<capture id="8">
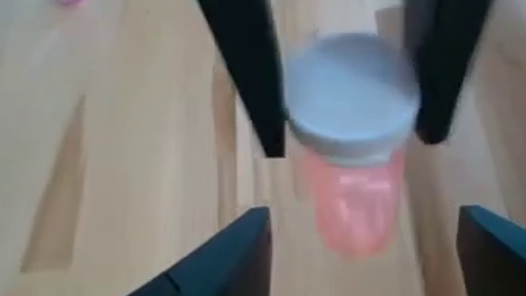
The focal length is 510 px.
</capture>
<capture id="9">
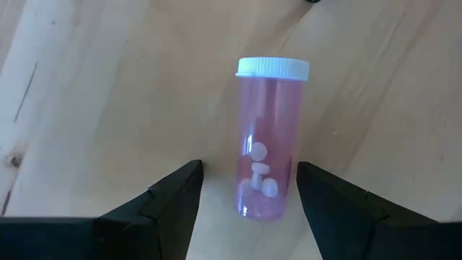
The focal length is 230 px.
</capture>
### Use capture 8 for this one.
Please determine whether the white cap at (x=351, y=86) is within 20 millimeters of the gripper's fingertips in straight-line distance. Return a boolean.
False

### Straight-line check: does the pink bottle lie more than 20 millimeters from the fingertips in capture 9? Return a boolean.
True

